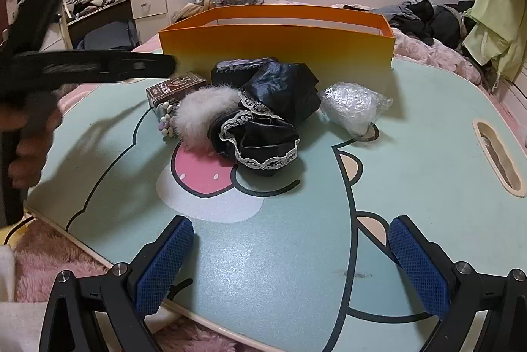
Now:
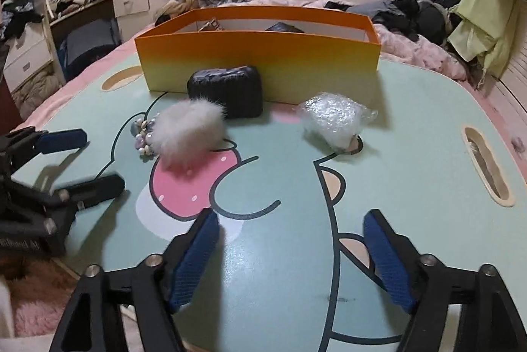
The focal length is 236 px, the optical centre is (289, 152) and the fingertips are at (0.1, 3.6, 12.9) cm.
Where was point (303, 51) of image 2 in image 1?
[323, 44]
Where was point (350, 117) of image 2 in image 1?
[367, 103]
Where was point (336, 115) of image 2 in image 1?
[354, 102]
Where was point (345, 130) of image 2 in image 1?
[363, 116]
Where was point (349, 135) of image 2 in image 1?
[366, 121]
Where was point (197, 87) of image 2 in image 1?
[221, 75]
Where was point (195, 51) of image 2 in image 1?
[217, 44]
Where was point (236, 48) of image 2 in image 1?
[257, 41]
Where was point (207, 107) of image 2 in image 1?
[230, 93]
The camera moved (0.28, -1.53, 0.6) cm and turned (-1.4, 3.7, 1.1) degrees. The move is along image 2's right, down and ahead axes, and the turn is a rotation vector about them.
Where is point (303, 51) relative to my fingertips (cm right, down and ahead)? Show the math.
Match in image 1: (323, 44)
Lens distortion: too large to triangulate
Depth by eye ~ 16.9 cm
Right of the camera ~ 1.1 cm
Down from the camera ~ -7.7 cm
Offset = (right, down, depth) - fingertips = (1.1, -7.7, 16.9) - (0.1, 3.6, 12.9) = (1.0, -11.3, 4.0) cm
Would the fingertips close on that exact spot? no
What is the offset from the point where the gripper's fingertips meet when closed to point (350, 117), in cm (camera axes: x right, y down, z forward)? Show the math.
Match in image 1: (367, 103)
Lens distortion: small
Corrected for the turn = (367, 103) rotated by (1.4, -3.7, -1.1) degrees = (350, 97)
Parallax in y = 97 - 117 = -20 px
Pixels from centre = 97 - 152 = -55 px
Depth = (focal length * move down - pixels from centre * move ahead) / parallax = (236 * (-1.53) - (-55) * 0.6) / (-20) = (-361.08 - (-33)) / (-20) = -328.08 / (-20) = 16.4 cm
Right of the camera ~ 4.4 cm
Down from the camera ~ -2.5 cm
Offset = (right, down, depth) - fingertips = (4.4, -2.5, 16.4) - (0.1, 3.6, 12.9) = (4.3, -6.1, 3.5) cm
Would the fingertips close on that exact spot? no
